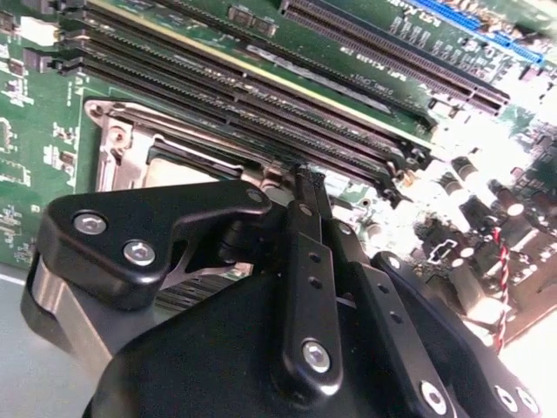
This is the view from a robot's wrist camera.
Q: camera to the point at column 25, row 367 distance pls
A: around 169 mm
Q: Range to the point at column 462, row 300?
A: around 171 mm
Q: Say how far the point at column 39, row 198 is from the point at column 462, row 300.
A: around 219 mm
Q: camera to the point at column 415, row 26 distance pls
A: around 122 mm
